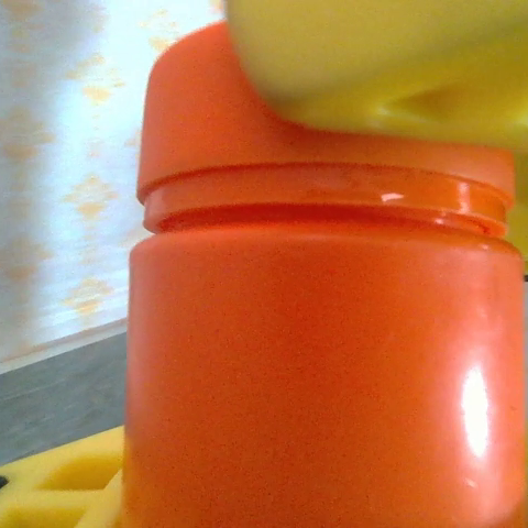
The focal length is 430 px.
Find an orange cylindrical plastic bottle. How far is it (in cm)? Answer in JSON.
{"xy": [323, 375], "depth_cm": 4.7}
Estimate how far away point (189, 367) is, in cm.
5.1
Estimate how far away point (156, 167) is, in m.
0.055
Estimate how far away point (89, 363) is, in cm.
46.6
